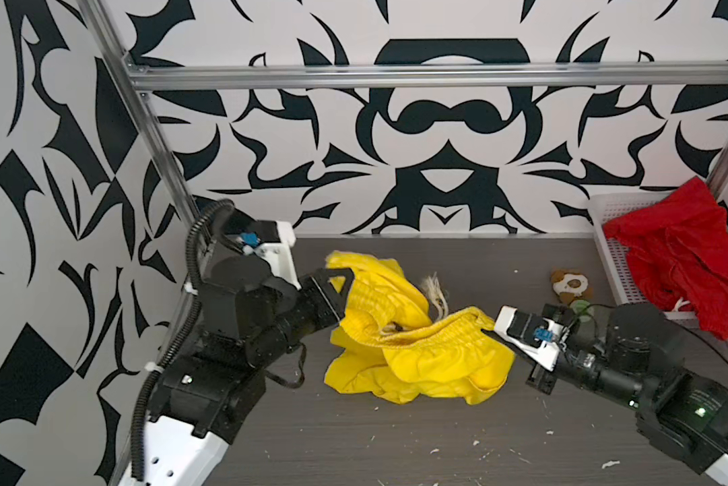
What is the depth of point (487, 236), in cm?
129.4
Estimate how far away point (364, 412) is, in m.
0.95
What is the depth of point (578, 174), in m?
1.17
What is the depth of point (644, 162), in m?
1.14
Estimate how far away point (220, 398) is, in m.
0.46
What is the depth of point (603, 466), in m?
0.89
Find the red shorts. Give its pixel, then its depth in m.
(681, 248), 1.072 m
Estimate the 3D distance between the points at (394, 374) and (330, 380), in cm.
26.5
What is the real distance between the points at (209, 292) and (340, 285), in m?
0.22
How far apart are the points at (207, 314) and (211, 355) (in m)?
0.05
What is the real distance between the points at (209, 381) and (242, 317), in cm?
6.6
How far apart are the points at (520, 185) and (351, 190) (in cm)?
39.4
